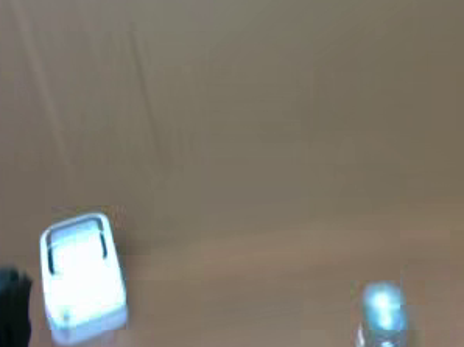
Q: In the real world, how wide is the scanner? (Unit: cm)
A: 10 cm
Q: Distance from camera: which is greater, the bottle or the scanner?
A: The scanner
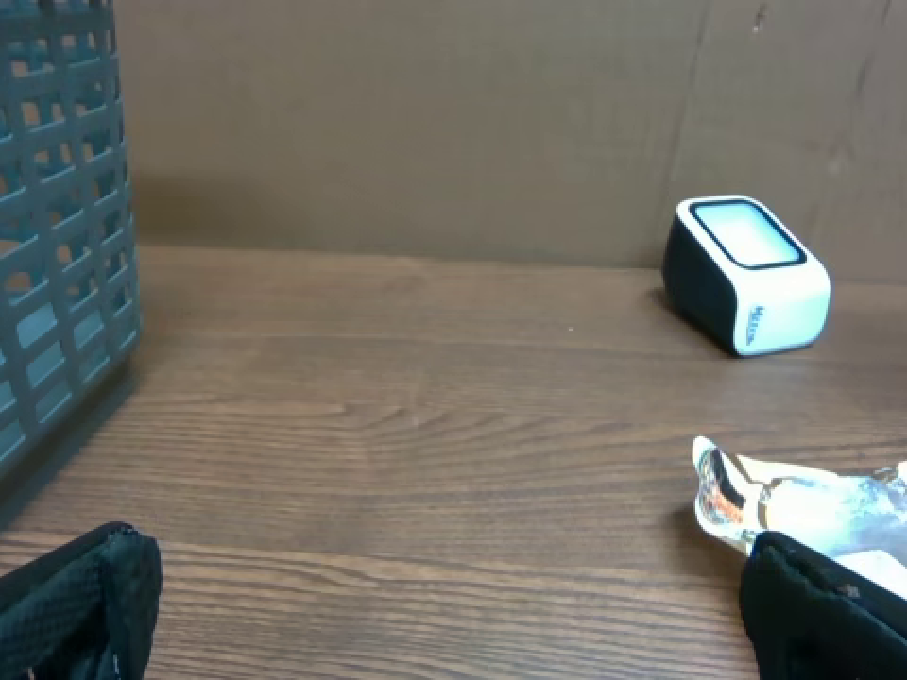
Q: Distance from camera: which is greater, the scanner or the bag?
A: The scanner
